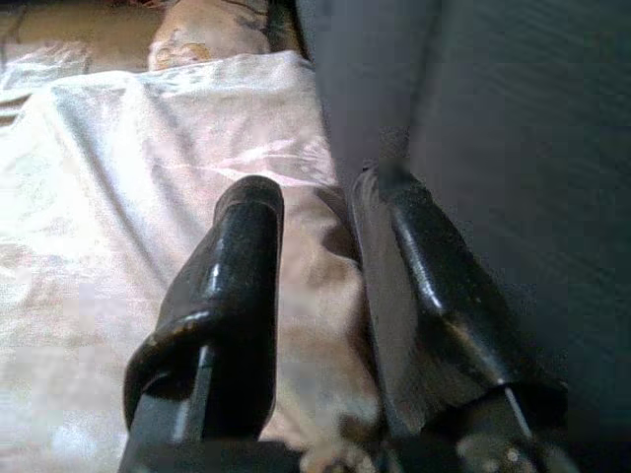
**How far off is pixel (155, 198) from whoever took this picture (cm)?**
32.6 centimeters.

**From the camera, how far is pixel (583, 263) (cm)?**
9.2 centimeters.

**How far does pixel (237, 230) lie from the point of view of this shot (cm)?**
6.8 centimeters.

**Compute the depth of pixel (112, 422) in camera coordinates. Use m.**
0.221 meters.

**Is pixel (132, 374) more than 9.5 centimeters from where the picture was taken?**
No.

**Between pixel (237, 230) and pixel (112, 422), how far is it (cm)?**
21.1 centimeters.

